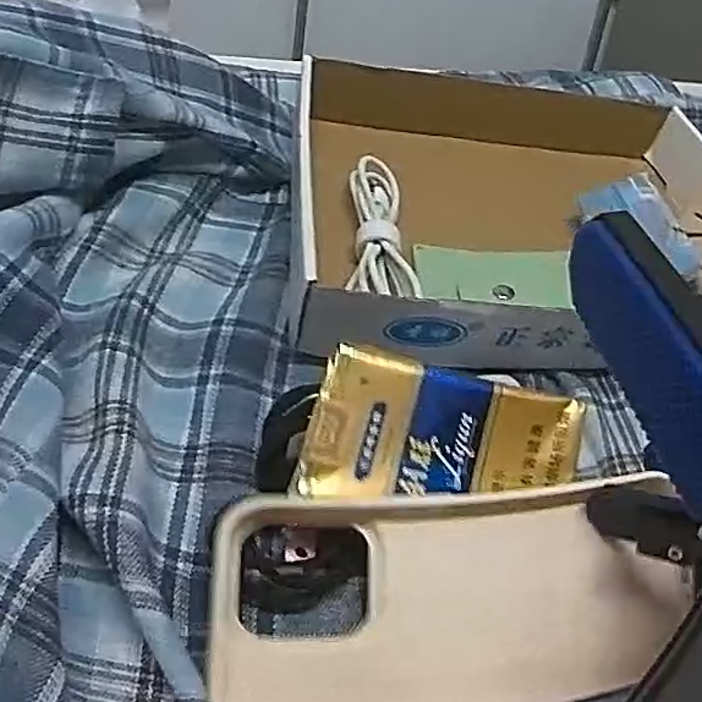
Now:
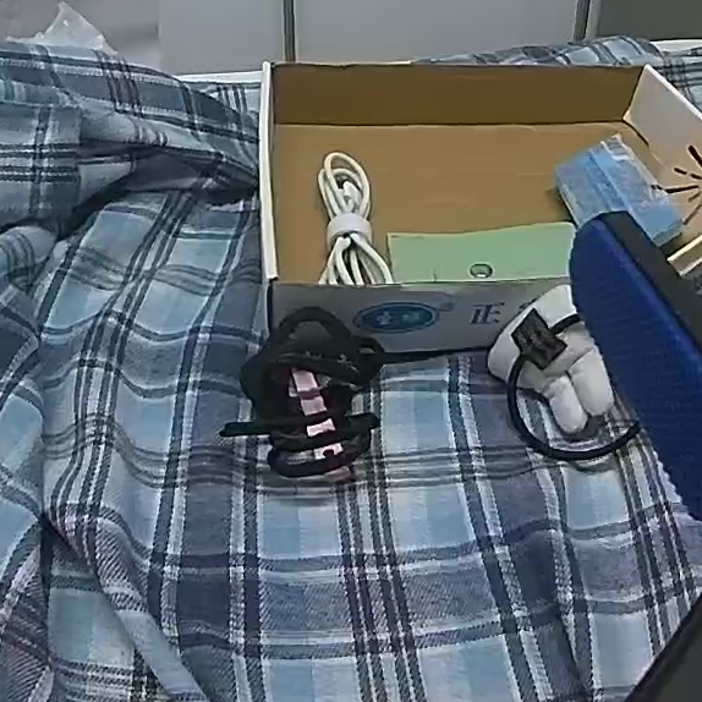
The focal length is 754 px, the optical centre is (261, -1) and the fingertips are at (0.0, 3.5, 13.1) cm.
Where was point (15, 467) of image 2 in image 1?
[33, 450]
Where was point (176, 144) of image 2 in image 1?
[213, 129]
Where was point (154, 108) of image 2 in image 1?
[192, 88]
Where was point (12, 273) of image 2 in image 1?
[37, 243]
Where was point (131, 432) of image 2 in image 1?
[150, 421]
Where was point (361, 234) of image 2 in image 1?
[391, 242]
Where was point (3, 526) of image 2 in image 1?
[18, 511]
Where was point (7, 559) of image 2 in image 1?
[23, 547]
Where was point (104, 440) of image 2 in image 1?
[126, 430]
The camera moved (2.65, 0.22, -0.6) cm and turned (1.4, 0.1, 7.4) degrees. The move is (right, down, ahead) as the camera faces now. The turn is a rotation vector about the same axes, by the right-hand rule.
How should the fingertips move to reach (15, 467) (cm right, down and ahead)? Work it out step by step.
Match in image 1: (33, 450)
Lens distortion: too large to triangulate
Depth by eye ≈ 19.4 cm
Right of the camera ≈ -7.7 cm
Down from the camera ≈ 14.7 cm
From the fingertips = (right, down, depth) − fingertips = (-7.7, 14.7, 19.4) − (0.0, 3.5, 13.1) = (-7.7, 11.2, 6.3) cm
If I closed now, would that point be between the fingertips? no
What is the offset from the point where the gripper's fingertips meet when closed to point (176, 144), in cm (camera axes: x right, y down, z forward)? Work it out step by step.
Match in image 1: (213, 129)
Lens distortion: small
Without the rotation = (213, 129) rotated by (-1.4, -0.1, -7.4) degrees = (230, 153)
Shift in x = 230 − 176 = 54 px
Pixels from centre = 230 − 261 = -31 px
Depth = (focal length × move right − pixels from centre × move ahead) ÷ shift = (754 × 2.65 − (-31) × (-0.6)) ÷ 54 = (1998.1 − 18.6) ÷ 54 = 1979.5 ÷ 54 = 36.7 cm
Right of the camera ≈ -4.2 cm
Down from the camera ≈ 7.2 cm
From the fingertips = (right, down, depth) − fingertips = (-4.2, 7.2, 36.7) − (0.0, 3.5, 13.1) = (-4.2, 3.7, 23.6) cm
If I closed now, would that point be between the fingertips? no
